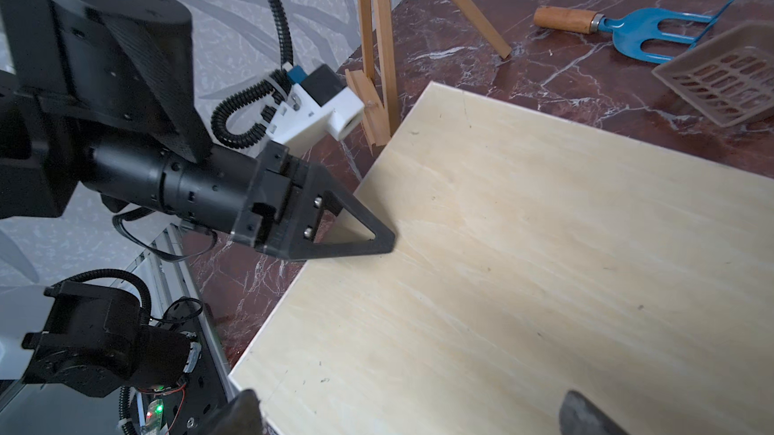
- From the wrist camera's point of view, how high or low is the blue garden fork relative to the gripper's aim? In cm, please. Format: JSON Count down as positive.
- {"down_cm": -13.0}
- Give the lateral move that would center the gripper on the blue garden fork. In cm, please. Format: JSON Use signs: + is right.
- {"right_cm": 25.9}
- Which is closer, the bare wooden easel or the board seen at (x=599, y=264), to the gripper fingertips? Format: JSON
- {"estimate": "board"}
- does the gripper need to shift left to line up with the brown slotted scoop
Format: JSON
- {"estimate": false}
- By how much should the gripper move forward to bring its tips level with the blue garden fork? In cm, please. Format: JSON
- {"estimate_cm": 34.5}
- quick one: wrist camera frame, up or down for the fingers to point at the brown slotted scoop
Format: JSON
- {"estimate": "up"}
